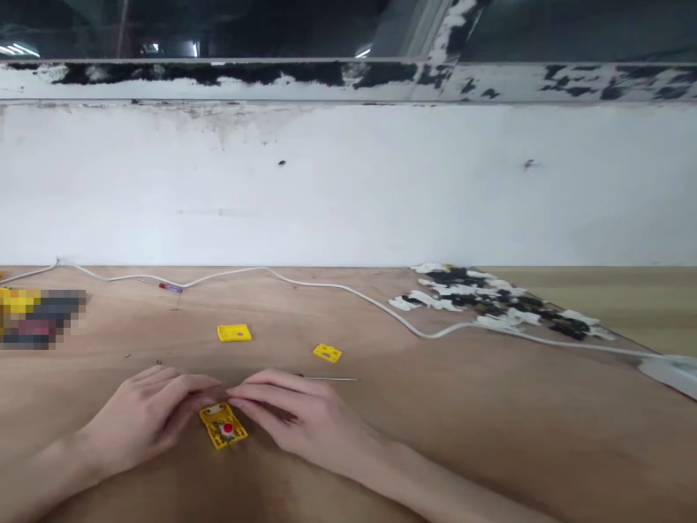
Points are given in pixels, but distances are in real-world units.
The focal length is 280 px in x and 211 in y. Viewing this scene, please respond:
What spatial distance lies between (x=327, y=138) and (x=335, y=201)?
0.160m

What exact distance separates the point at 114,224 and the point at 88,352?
0.350 metres

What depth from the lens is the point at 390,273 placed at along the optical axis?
2.651 ft

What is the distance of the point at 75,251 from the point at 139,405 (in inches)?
20.10

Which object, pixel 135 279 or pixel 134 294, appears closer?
pixel 134 294

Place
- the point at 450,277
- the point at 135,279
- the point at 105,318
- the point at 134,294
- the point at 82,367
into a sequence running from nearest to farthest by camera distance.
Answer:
the point at 82,367, the point at 105,318, the point at 134,294, the point at 135,279, the point at 450,277

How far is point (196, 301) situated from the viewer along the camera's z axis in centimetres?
46.4

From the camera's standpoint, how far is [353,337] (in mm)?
505

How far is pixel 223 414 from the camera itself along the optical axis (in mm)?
289

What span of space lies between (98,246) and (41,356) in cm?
32.9

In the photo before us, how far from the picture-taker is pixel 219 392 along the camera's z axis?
0.258m

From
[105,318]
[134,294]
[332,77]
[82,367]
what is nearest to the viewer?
[82,367]

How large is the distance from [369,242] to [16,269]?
83.9 cm

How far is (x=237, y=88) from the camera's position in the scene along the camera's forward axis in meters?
0.475

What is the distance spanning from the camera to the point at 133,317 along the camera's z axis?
1.218ft

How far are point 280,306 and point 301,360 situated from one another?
0.146 meters

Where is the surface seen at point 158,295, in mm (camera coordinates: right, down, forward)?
(-326, 86, 447)

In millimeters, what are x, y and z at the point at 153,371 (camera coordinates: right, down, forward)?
(-183, 156, 239)

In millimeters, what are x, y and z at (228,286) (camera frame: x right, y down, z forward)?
(-218, 66, 545)

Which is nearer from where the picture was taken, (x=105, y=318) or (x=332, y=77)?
(x=105, y=318)

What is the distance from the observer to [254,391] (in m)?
0.256

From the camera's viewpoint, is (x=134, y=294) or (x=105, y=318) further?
(x=134, y=294)

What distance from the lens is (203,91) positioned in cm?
44.8
